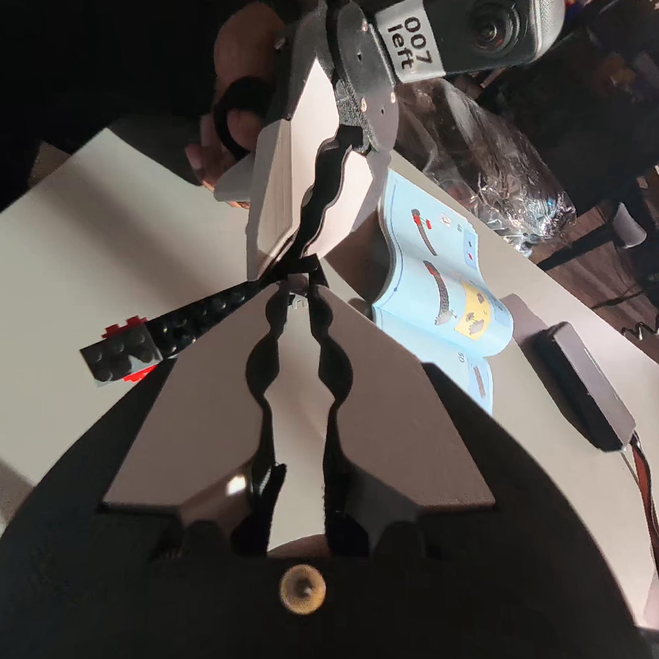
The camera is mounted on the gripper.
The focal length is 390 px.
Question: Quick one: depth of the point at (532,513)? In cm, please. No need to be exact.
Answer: ~7cm.

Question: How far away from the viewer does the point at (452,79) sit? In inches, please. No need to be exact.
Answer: ~98in.

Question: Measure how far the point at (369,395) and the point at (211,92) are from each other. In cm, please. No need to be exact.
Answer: ~24cm.

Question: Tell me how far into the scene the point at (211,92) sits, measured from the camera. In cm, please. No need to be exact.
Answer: ~24cm.

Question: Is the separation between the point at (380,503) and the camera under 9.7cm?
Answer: Yes.

